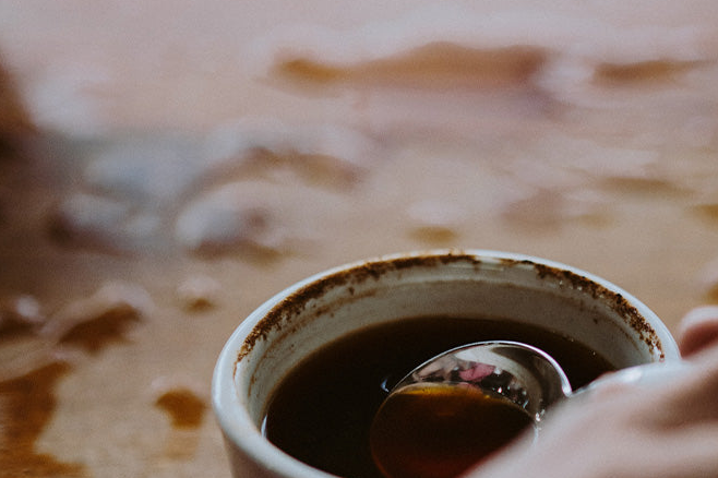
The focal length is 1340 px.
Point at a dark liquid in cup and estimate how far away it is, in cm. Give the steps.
Pixel: (367, 379)
Opposite edges: (262, 428), (599, 356)
Apparent size = √((599 − 262)² + (428 − 356)²) = 345 px
Physical size ≈ 7.3 cm
Distance from the camera = focal length × physical size ÷ apparent size = 1340 × 7.3 ÷ 345 = 28.4 cm
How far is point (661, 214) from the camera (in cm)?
42.3
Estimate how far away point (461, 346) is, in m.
0.29
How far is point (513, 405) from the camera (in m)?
0.27
